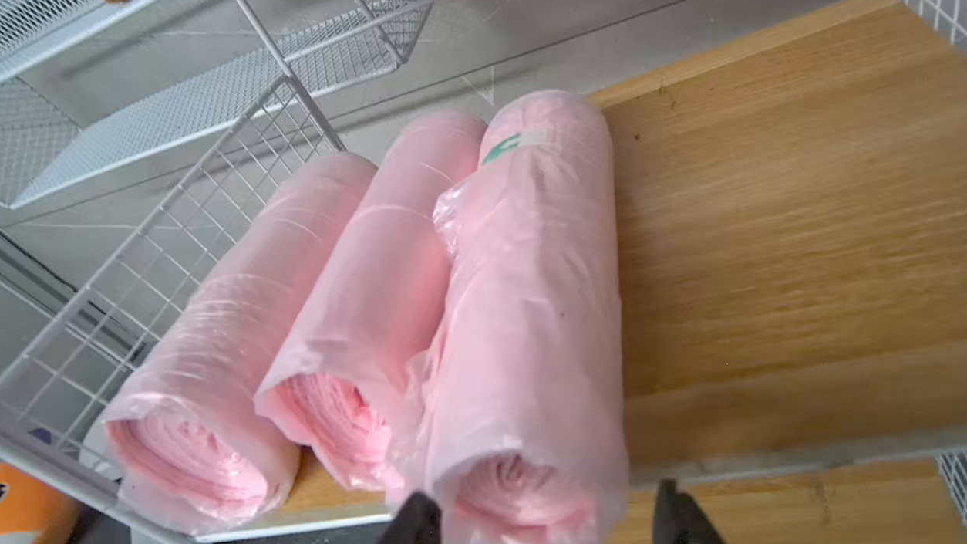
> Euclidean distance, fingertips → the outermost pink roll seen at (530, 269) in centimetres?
5.1cm
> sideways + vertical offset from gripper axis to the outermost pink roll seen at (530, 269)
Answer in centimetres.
left 0.7cm and up 2.0cm
